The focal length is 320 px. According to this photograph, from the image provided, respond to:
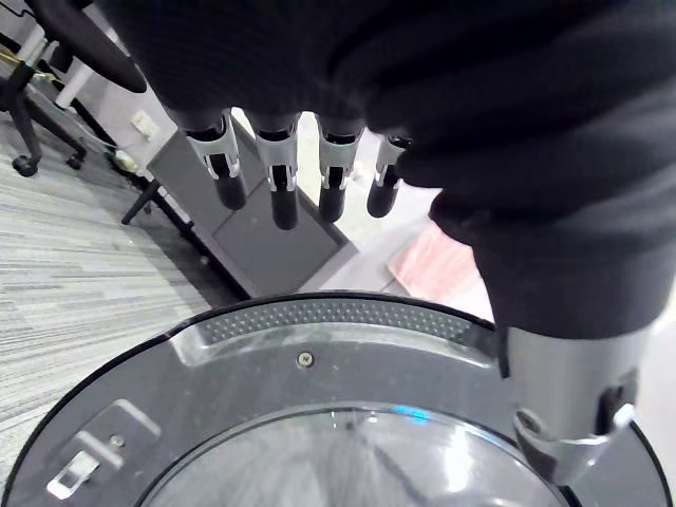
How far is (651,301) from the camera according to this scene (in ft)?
0.192

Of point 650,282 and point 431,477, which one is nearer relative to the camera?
point 650,282

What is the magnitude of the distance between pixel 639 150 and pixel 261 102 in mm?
71

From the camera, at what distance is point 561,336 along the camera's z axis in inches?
2.67

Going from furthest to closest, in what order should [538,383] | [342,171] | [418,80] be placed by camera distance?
[342,171]
[538,383]
[418,80]

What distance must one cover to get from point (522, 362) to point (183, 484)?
0.562ft

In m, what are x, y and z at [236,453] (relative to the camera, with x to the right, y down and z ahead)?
(-0.055, 0.096, 0.162)

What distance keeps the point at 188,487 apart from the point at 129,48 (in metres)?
0.186

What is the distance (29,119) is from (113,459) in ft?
4.576

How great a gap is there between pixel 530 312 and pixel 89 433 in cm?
18.8

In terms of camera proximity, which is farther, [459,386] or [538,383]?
[459,386]

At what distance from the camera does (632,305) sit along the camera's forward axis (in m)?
0.059

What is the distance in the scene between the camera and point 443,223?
0.230ft

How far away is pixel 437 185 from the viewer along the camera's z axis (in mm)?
64

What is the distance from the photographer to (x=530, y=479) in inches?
6.48

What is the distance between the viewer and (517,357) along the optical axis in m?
0.081

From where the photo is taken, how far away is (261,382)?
0.157 metres

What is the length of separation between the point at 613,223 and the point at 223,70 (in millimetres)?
77

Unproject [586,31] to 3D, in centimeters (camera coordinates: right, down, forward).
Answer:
(2.9, -2.8, 3.8)

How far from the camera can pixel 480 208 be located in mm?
61

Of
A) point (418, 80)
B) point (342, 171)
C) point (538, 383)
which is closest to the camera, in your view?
point (418, 80)

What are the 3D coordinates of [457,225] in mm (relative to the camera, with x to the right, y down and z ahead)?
(24, -8, 66)

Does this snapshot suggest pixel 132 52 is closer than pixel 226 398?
Yes
